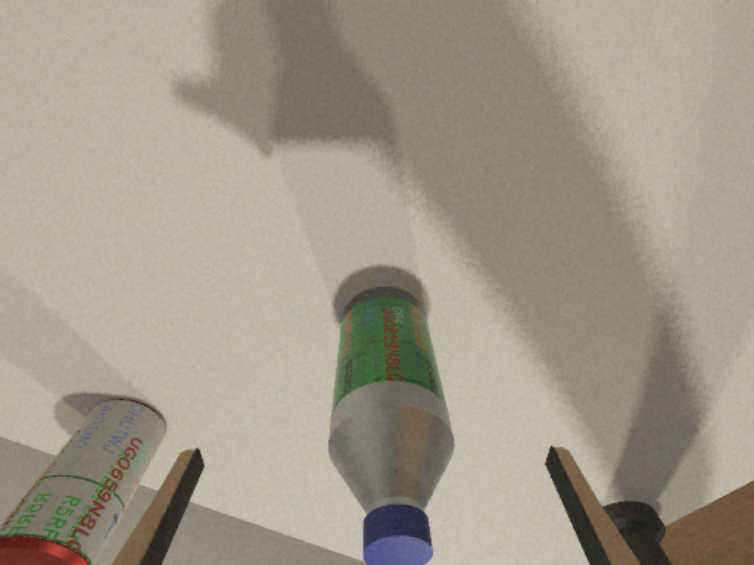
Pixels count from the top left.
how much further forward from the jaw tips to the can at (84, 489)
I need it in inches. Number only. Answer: 4.1
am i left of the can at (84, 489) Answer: no
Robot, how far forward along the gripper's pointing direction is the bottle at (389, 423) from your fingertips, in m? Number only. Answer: 0.063
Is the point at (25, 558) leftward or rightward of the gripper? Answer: left
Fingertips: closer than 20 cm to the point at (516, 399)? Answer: no
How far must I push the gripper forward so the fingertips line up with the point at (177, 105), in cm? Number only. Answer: 18.2
